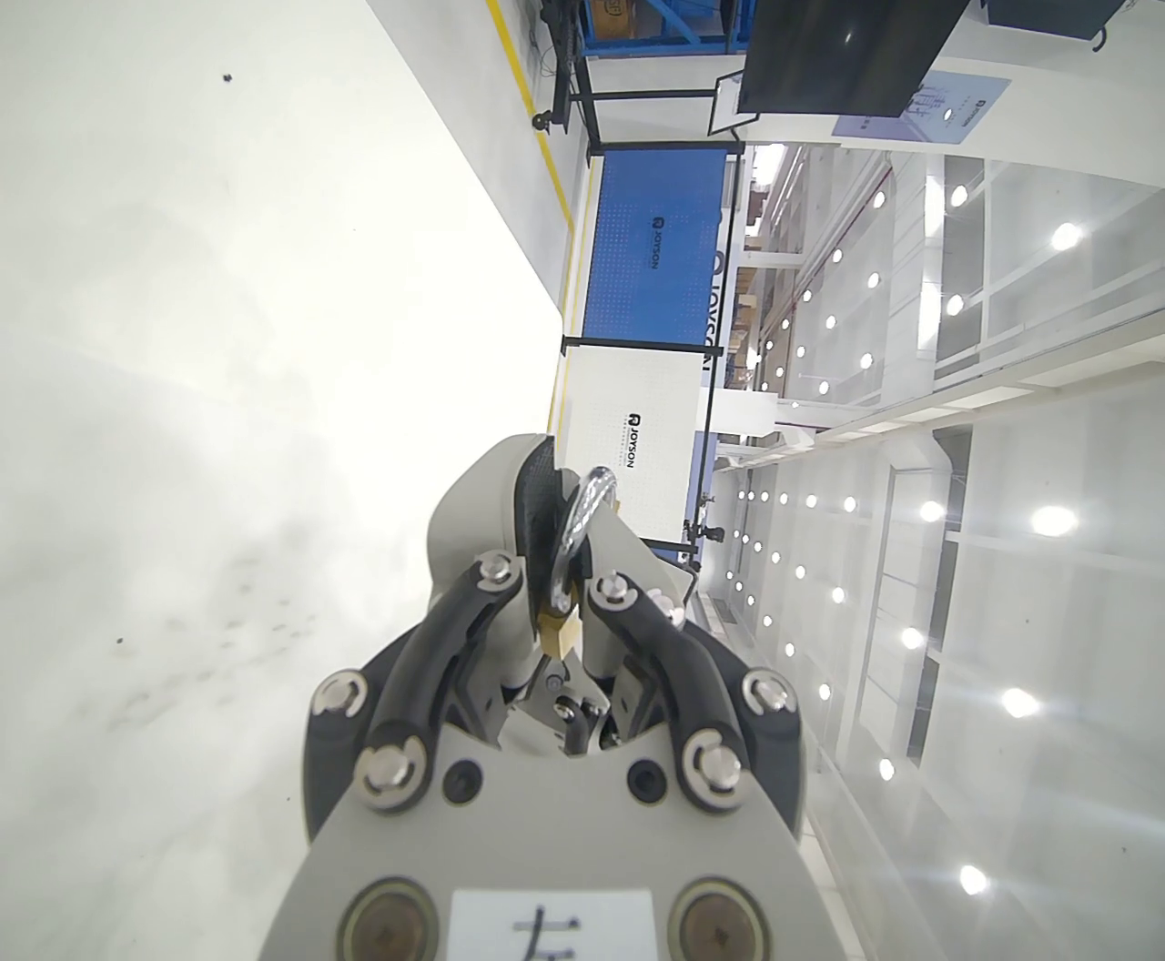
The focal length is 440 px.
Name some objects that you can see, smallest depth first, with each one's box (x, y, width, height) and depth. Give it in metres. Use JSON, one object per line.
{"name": "black monitor", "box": [738, 0, 229, 116], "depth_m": 1.722}
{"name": "blue partition panel", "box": [582, 147, 145, 197], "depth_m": 3.117}
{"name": "white partition panel", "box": [559, 347, 144, 194], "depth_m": 3.176}
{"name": "ceiling light", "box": [1001, 688, 39, 30], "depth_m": 3.301}
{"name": "ceiling light", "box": [959, 865, 29, 30], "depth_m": 3.396}

